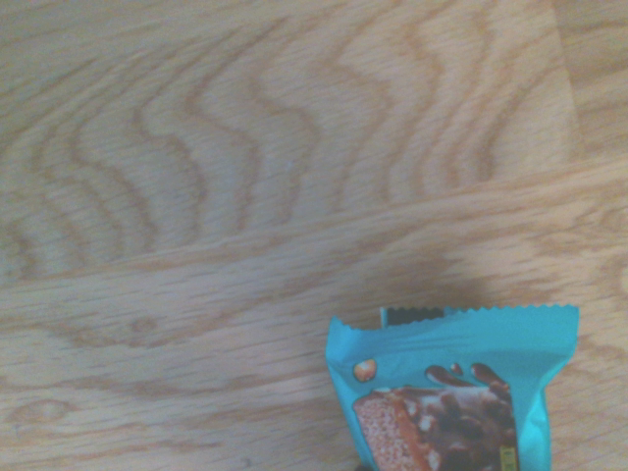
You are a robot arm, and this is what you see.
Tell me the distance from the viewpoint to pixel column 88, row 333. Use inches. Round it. 6 inches.
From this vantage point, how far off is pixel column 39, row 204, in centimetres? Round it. 15 centimetres.
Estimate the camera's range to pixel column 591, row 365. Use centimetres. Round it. 14 centimetres.
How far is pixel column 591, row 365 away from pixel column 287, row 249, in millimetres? 76 millimetres.
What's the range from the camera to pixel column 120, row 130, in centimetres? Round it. 15 centimetres.
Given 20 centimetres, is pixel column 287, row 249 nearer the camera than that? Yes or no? Yes.
